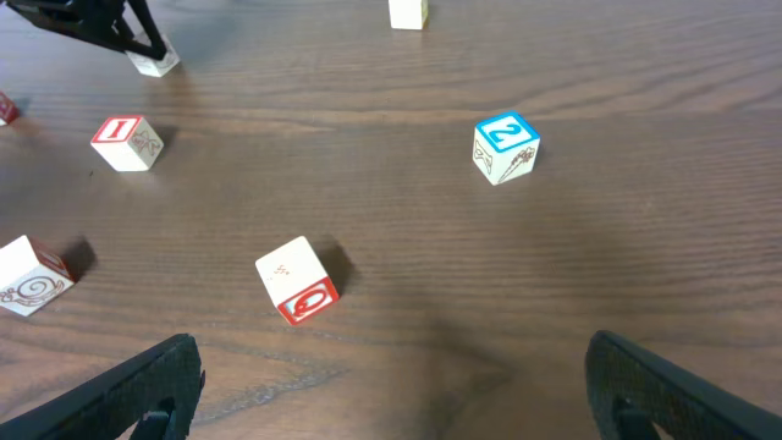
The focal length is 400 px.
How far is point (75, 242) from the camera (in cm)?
27.0
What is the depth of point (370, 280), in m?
0.23
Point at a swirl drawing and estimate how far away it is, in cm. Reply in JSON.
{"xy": [39, 289], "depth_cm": 23.4}
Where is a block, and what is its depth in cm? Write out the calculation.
Position in the image: (297, 281)
Edge pixels: (278, 248), (314, 314)
Span in pixels = sqrt((314 - 278)**2 + (314 - 248)**2) = 75 px
Actual span ~ 4.1 cm
Distance = focal length * actual span / span in pixels = 400 * 4.1 / 75 = 21.9 cm
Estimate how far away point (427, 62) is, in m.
0.35
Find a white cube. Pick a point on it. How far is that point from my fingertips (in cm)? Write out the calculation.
Where the fingertips would meet: pixel (386, 364), depth ~ 9.5 cm
White cube: pixel (506, 142), depth ~ 23.8 cm
Ahead = object depth - fingertip depth = 23.8 - 9.5 = 14.3 cm
Right of the fingertips ~ 7.2 cm
Down from the fingertips ~ -8.0 cm
Distance = sqrt(ahead**2 + right**2 + down**2) = sqrt(14.3**2 + 7.2**2 + (-8.0)**2) = 17.9 cm
